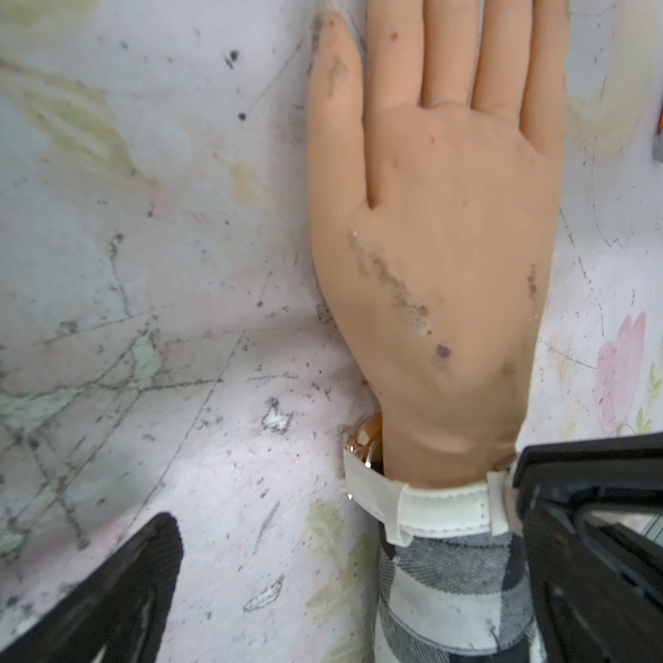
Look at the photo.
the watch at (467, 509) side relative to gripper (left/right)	right
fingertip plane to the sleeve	0.8 centimetres
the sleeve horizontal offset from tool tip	right by 3.5 centimetres
